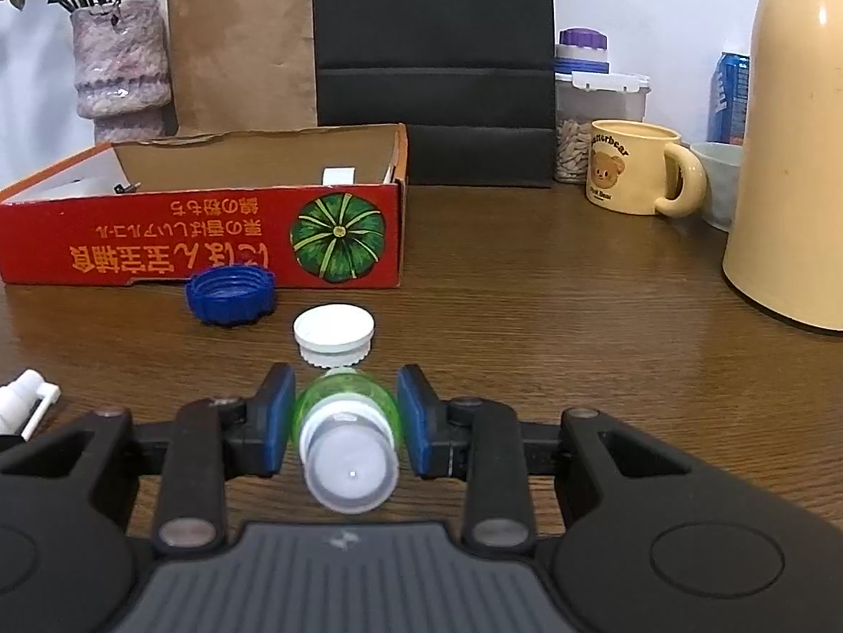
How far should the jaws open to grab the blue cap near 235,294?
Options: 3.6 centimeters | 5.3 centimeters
5.3 centimeters
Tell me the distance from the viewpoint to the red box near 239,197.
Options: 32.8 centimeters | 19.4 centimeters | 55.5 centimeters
32.8 centimeters
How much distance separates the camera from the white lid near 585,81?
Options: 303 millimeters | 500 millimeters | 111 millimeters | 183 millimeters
500 millimeters
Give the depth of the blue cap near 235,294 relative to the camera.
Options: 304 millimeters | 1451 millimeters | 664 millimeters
304 millimeters
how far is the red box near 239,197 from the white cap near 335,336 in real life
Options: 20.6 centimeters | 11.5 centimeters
11.5 centimeters
